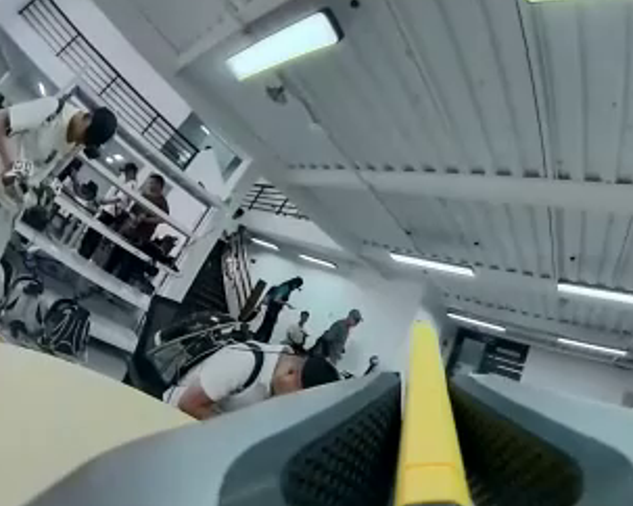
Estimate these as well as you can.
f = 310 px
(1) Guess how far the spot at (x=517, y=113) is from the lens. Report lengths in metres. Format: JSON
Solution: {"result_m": 1.62}
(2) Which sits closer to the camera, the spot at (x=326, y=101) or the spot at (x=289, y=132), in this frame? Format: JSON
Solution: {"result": "spot at (x=326, y=101)"}
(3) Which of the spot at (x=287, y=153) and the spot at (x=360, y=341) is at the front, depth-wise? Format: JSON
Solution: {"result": "spot at (x=287, y=153)"}
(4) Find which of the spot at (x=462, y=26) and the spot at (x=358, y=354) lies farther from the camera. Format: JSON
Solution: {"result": "spot at (x=358, y=354)"}
